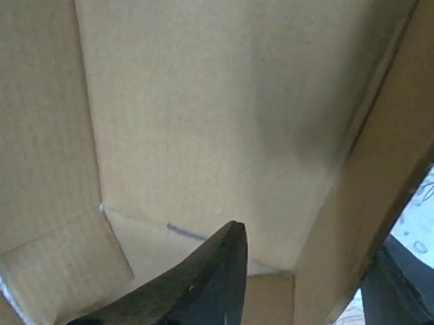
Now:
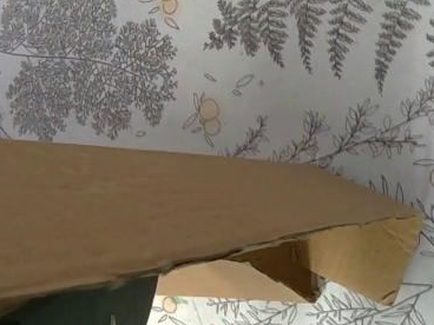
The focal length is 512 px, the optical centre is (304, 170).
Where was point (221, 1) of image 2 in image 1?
out of view
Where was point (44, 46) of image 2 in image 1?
out of view
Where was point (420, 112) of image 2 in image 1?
out of view
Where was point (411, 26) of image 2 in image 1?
out of view
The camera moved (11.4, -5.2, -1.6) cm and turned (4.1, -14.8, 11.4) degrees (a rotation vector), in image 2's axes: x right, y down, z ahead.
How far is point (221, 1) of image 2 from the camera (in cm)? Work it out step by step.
In image 1: out of view, so can't triangulate
Depth ≈ 22.0 cm
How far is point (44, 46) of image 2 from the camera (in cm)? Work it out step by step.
In image 1: out of view, so can't triangulate
Depth ≈ 27.0 cm
